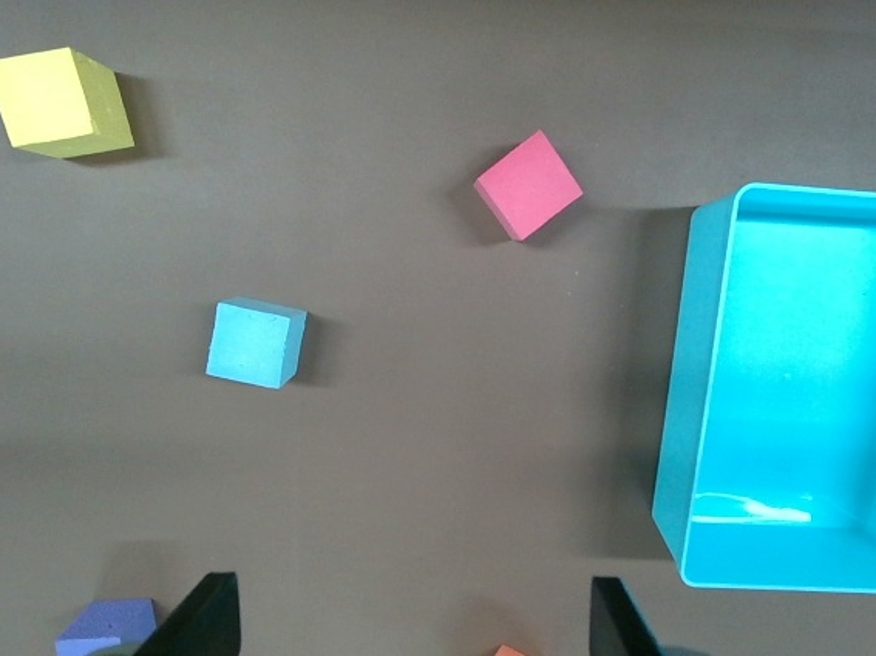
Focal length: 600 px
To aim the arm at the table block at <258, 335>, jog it 14.6 centimetres left and 5.3 centimetres up.
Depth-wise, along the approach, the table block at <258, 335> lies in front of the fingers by 32.0 centimetres.
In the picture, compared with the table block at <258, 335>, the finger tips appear lower.
